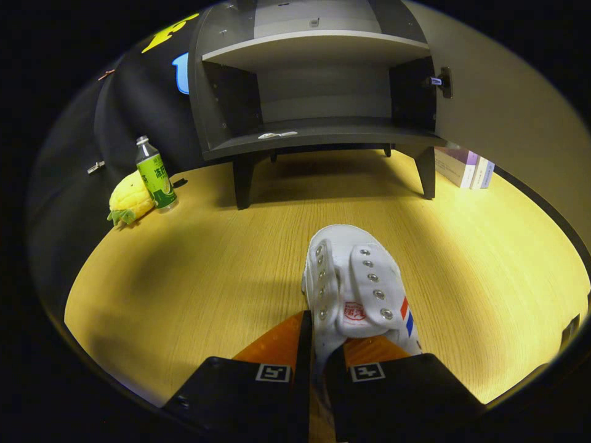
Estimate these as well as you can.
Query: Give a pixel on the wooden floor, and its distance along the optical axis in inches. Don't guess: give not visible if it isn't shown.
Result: [200, 277], 8.3 inches
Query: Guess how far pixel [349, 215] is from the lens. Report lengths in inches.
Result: The z-distance from the camera to pixel [349, 215] is 10.5 inches.
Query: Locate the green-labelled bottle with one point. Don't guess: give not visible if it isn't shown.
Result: [156, 175]
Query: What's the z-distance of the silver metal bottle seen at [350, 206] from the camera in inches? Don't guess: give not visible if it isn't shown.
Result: not visible
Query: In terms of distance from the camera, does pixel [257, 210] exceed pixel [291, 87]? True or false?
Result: false
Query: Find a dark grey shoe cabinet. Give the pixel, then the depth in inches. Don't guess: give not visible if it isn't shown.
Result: [317, 132], 9.2 inches
